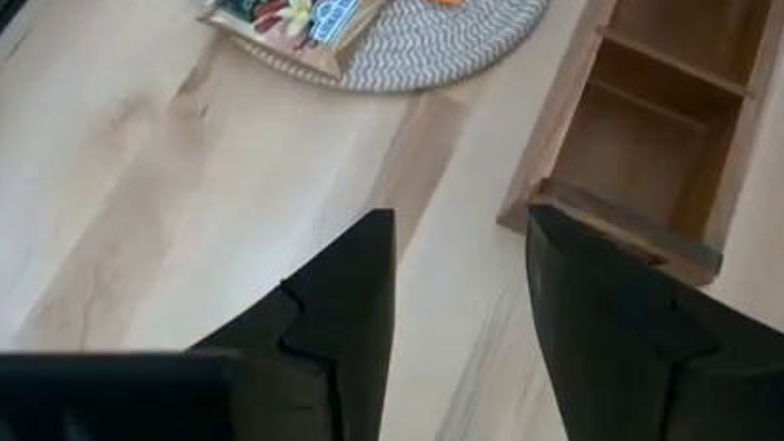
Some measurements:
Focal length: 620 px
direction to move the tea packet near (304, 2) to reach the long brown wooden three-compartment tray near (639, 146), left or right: right
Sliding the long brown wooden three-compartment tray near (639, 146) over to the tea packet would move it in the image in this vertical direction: up.
